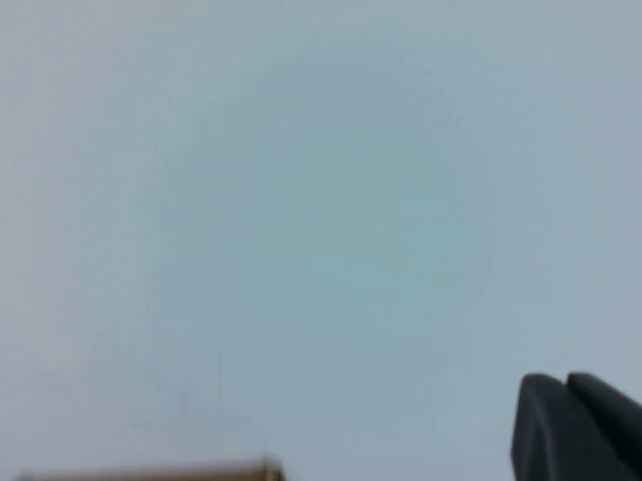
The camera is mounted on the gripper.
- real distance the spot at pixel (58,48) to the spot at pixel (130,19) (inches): 3
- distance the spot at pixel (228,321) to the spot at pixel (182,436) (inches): 5
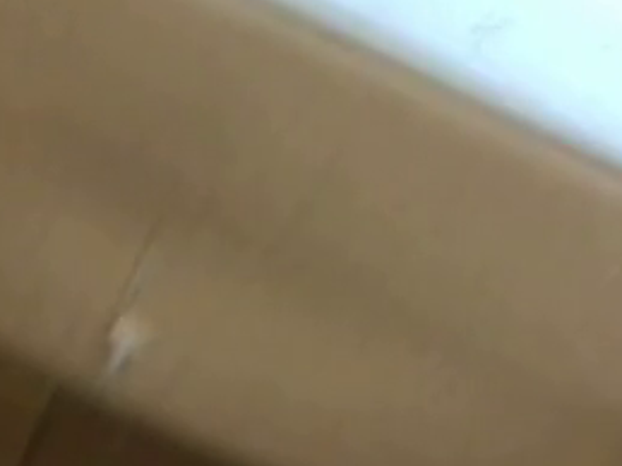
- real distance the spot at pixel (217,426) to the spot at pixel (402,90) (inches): 6
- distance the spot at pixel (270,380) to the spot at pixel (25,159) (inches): 4
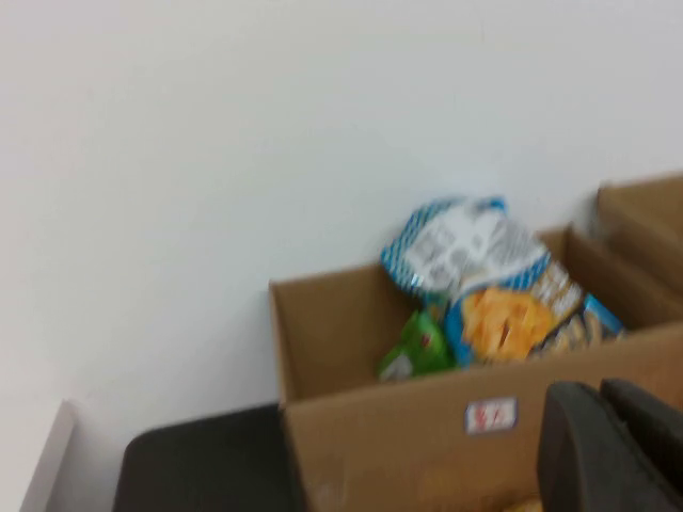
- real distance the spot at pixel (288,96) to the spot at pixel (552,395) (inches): 20
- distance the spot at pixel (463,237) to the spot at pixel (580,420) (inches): 20
